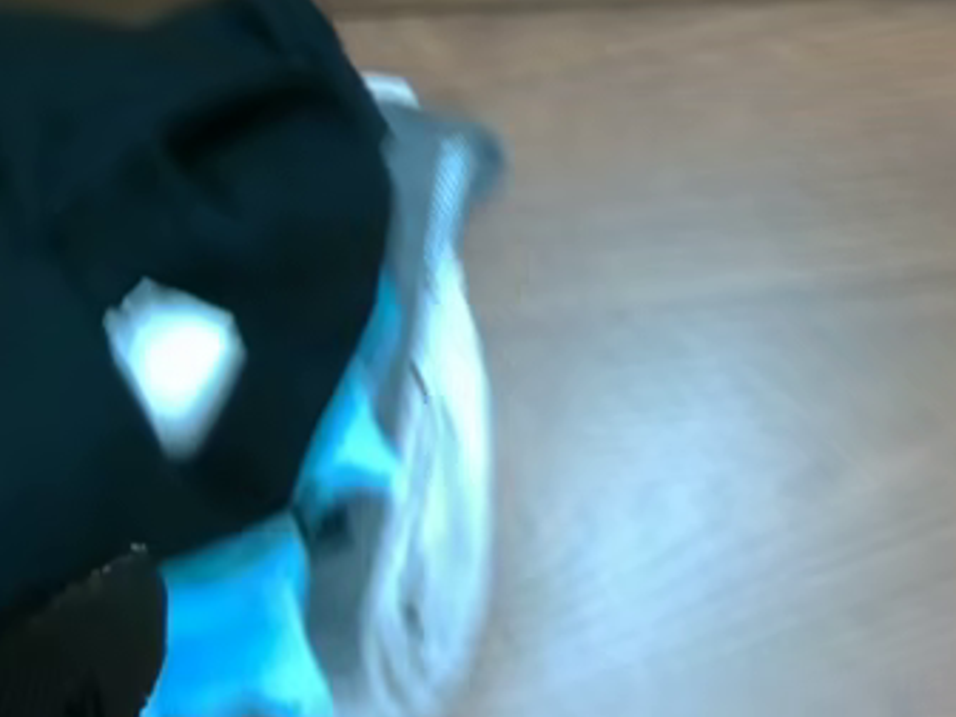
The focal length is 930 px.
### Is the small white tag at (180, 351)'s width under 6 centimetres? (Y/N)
Y

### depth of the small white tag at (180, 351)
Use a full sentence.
In camera coordinates, the small white tag at (180, 351) has a depth of 22.2 centimetres.

